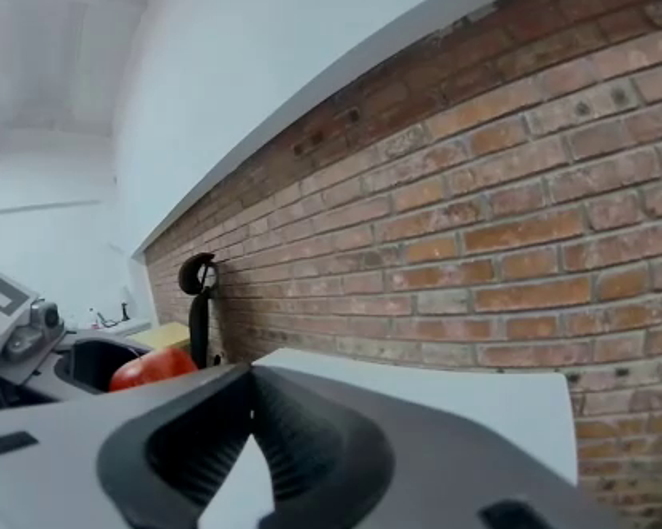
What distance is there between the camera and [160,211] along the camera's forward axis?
1.013m

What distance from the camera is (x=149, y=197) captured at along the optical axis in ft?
3.588

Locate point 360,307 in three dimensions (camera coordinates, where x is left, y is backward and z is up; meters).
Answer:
(-0.076, -0.620, -0.109)

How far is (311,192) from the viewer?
638 millimetres

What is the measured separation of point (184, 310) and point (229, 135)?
1324 millimetres

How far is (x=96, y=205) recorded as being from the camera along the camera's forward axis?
1.774 m

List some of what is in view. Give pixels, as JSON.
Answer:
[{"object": "apple", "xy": [152, 368]}]

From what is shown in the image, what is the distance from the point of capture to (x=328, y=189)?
605 millimetres

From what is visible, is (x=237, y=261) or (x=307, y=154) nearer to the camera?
(x=307, y=154)

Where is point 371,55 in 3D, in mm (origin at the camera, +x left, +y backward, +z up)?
(-106, -406, 420)

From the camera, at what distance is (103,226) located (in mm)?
1821

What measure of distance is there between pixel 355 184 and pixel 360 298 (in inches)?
10.84

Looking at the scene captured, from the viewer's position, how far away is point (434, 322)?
51.6cm

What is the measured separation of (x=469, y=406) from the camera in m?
0.381

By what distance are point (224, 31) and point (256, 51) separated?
212mm

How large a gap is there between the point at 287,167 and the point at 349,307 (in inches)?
17.06

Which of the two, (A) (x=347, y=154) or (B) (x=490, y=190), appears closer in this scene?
(B) (x=490, y=190)

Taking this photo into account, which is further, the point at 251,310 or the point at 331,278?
the point at 251,310
